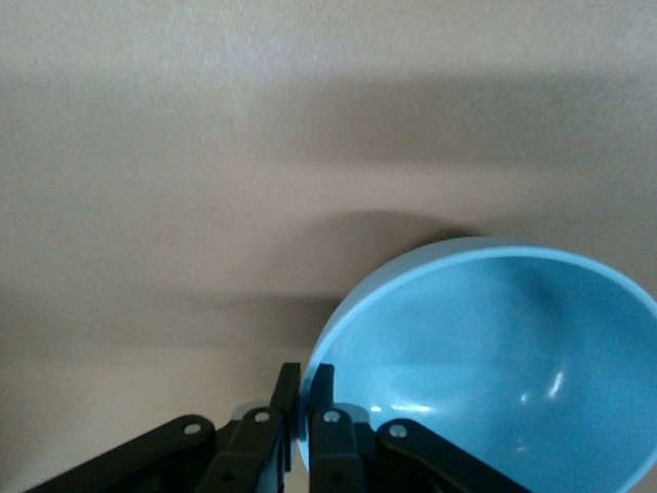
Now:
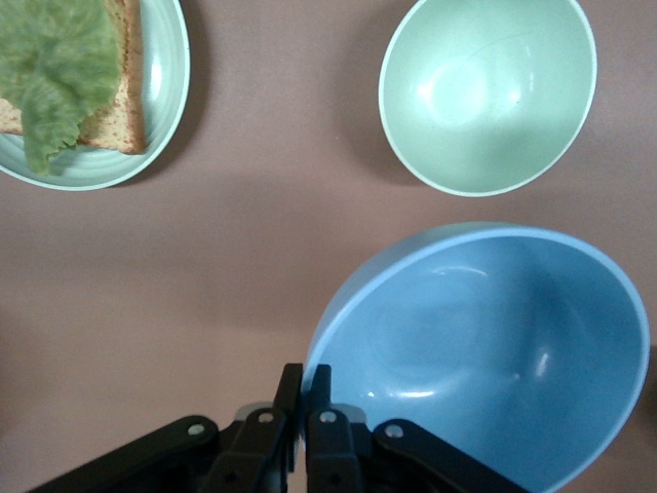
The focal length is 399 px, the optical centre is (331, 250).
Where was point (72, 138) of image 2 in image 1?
out of view
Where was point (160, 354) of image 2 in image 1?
[273, 353]
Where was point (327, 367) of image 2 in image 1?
on the gripper
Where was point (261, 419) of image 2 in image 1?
on the gripper
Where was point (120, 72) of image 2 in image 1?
out of view
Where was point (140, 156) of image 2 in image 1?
out of view
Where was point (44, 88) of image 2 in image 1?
out of view
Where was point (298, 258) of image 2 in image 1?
[590, 145]
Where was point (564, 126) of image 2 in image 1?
out of view
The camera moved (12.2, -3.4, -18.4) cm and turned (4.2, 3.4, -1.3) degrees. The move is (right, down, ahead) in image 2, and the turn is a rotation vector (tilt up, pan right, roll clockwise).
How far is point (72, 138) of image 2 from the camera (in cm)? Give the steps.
Same point in image 1: out of view, so can't triangulate
Estimated depth ≈ 27.7 cm
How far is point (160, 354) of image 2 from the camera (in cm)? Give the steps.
Same point in image 1: (273, 353)
Lens distortion: small
Without the rotation = (273, 353) rotated by (-4.2, -3.4, 1.3) degrees = (244, 384)
Disparity in x = 244 - 160 = 84 px
Pixels from centre = 244 - 331 = -87 px
Depth = (focal length * move right - pixels from centre * move ahead) / disparity = (399 * 12.2 - (-87) * (-18.4)) / 84 = (4867.8 - 1600.8) / 84 = 3267 / 84 = 38.9 cm
